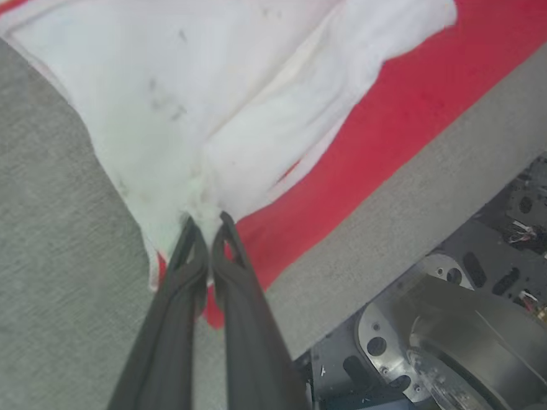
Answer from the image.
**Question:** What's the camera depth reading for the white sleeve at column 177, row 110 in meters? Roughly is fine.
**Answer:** 0.12 meters.

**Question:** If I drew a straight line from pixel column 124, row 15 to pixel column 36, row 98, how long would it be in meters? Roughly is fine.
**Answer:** 0.05 meters.

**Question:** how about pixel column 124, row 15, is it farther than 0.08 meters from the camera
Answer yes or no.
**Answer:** Yes.

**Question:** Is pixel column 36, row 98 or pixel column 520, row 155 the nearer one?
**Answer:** Pixel column 36, row 98.

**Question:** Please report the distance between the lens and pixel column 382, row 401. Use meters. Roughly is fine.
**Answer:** 0.43 meters.

